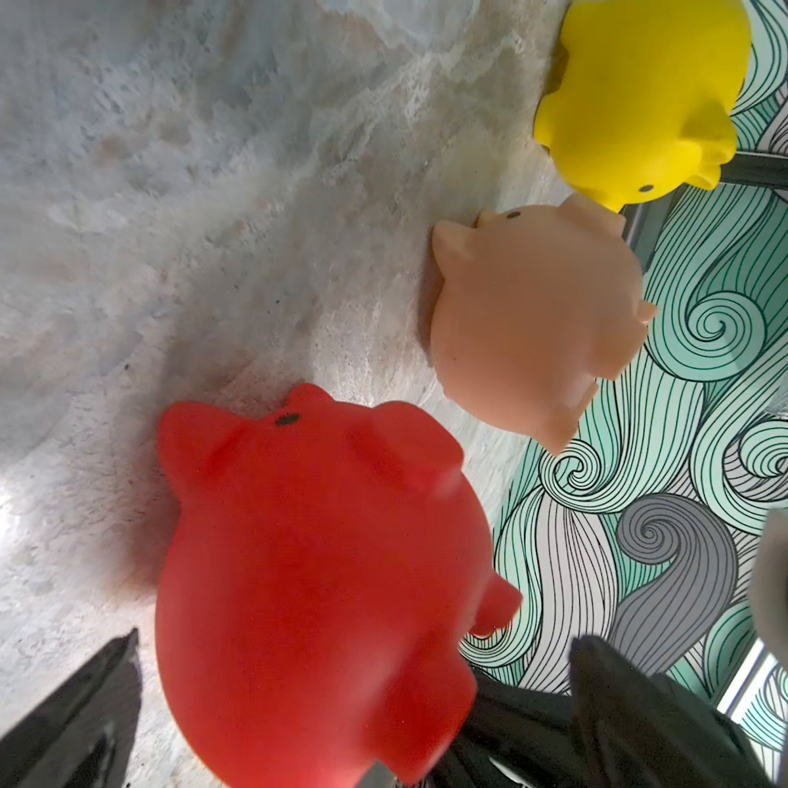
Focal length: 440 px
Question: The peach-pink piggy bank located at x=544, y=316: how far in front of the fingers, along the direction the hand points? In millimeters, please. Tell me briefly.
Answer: Something like 141 mm.

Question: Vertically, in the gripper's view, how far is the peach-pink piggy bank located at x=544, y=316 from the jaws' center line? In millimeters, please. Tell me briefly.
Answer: About 28 mm up.

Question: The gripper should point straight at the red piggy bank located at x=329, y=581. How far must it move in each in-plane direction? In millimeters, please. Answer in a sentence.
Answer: Move 6 mm left and 3 mm up to align with the red piggy bank located at x=329, y=581.

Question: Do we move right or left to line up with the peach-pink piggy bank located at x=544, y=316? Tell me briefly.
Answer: Confirmed: right.

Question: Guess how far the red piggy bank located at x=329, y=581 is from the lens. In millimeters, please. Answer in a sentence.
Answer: It's 107 mm away.

